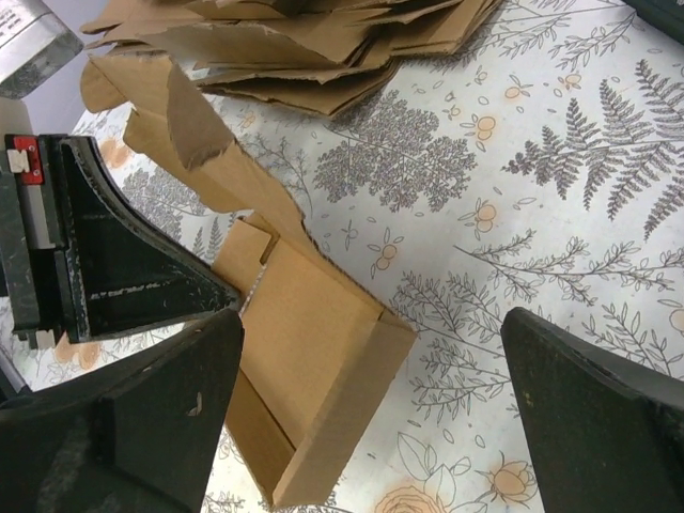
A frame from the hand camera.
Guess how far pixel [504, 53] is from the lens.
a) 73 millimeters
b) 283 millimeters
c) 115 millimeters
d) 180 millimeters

b

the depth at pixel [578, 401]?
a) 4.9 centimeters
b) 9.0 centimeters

b

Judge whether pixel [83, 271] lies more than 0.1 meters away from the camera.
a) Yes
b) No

a

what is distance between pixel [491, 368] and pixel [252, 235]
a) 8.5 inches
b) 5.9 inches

b

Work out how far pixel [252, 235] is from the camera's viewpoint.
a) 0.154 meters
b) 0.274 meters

b

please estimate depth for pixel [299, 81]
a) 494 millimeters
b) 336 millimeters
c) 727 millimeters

b

